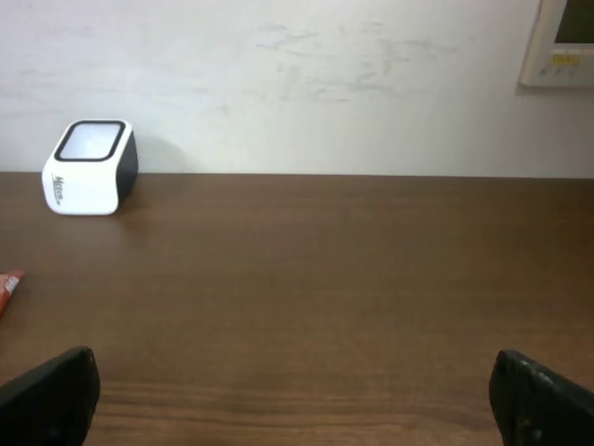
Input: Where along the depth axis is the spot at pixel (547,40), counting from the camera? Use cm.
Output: Estimated at 54.0 cm.
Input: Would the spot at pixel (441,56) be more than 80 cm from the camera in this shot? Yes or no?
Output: No
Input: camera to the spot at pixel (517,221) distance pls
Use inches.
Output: 20.5 in from the camera.
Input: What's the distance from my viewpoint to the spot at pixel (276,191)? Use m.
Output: Roughly 0.577 m from the viewpoint.
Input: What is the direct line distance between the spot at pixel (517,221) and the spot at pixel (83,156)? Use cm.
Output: Somewhere around 55.9 cm.
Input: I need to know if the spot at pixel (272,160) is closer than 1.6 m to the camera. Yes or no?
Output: Yes
